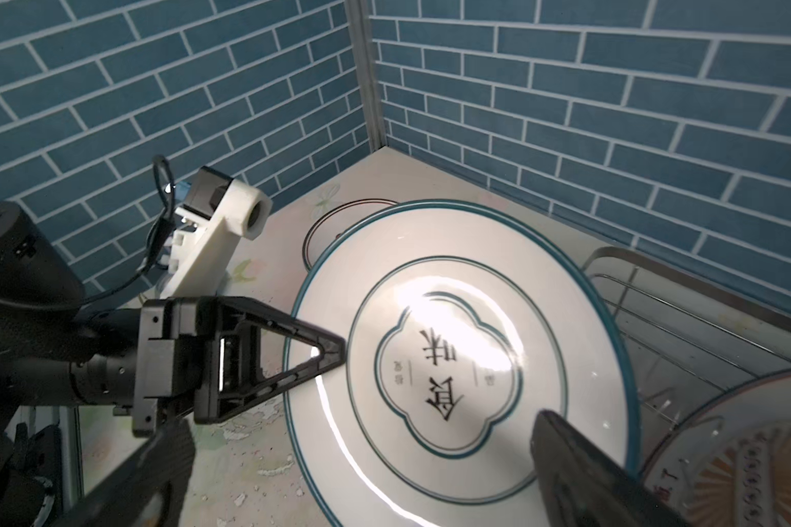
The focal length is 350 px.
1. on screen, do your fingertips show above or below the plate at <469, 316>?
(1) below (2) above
1
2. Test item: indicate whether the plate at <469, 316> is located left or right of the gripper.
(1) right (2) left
1
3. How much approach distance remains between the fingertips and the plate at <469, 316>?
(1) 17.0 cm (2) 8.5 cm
2
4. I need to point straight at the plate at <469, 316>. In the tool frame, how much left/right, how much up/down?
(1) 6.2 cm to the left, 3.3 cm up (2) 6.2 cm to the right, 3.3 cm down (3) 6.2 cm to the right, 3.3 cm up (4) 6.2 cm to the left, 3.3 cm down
2
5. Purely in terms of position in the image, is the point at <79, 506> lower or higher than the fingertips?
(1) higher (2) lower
2
